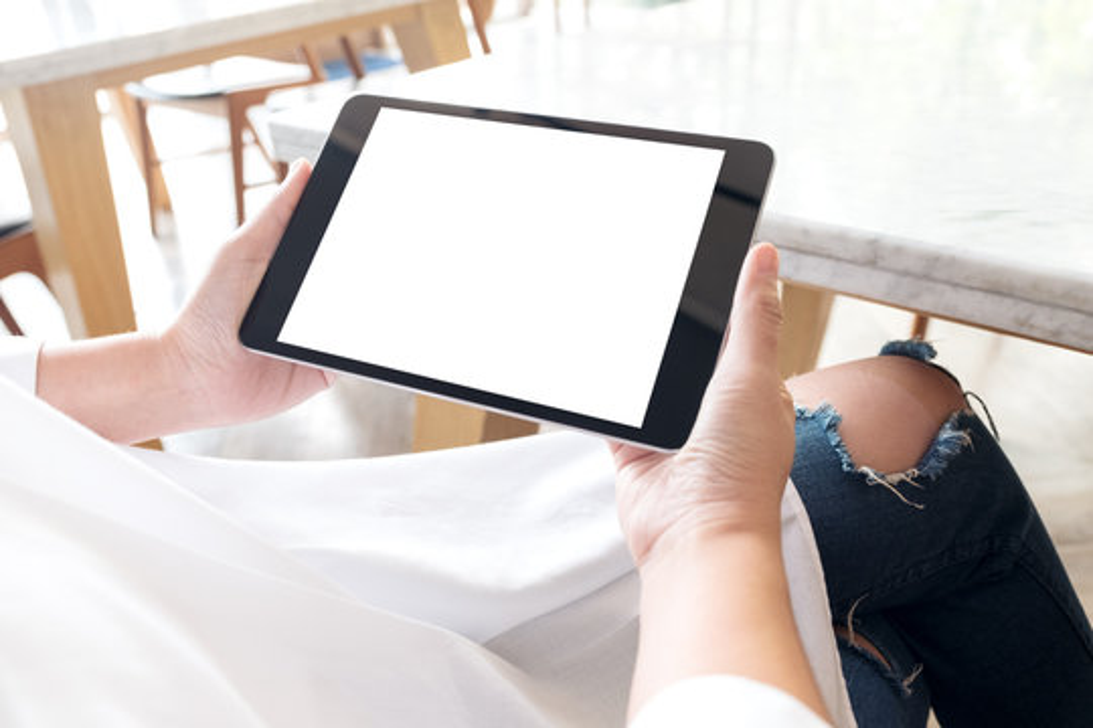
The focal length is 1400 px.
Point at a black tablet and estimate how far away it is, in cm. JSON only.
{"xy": [519, 261], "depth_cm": 61.4}
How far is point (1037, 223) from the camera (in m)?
0.654
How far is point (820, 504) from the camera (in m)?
0.649
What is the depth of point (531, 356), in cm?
59.9
